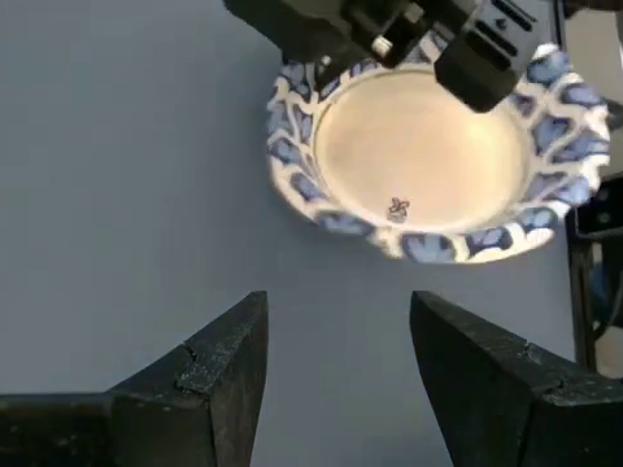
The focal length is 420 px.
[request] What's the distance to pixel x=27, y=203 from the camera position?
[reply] 216 mm.
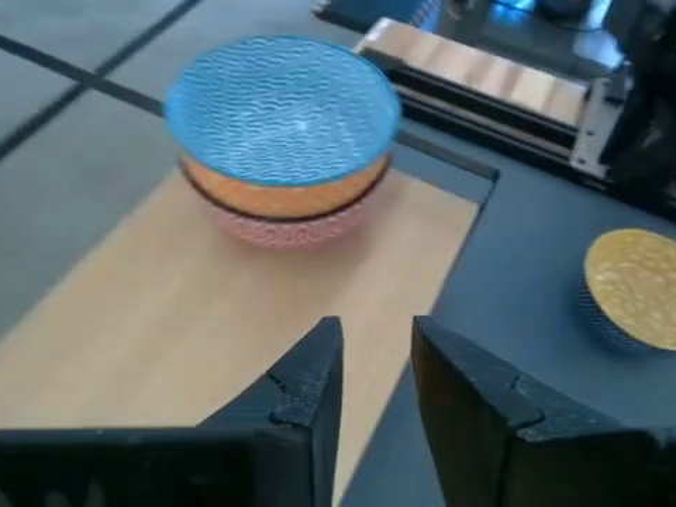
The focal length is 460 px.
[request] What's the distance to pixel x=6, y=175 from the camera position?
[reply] 1333 mm.
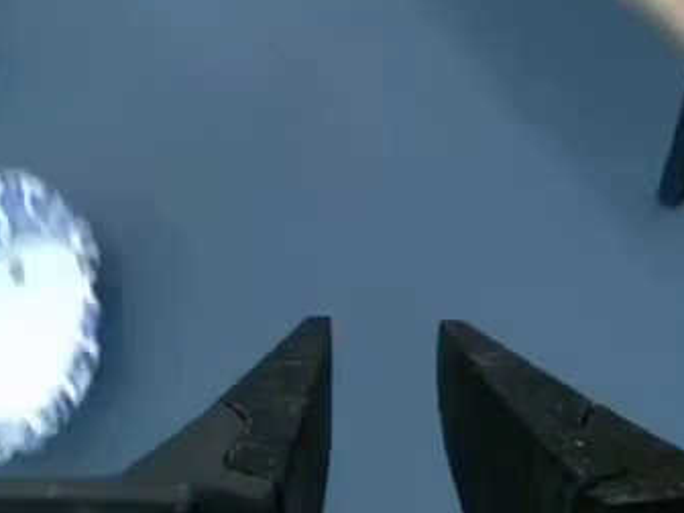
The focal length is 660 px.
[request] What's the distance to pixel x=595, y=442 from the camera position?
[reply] 65 mm.
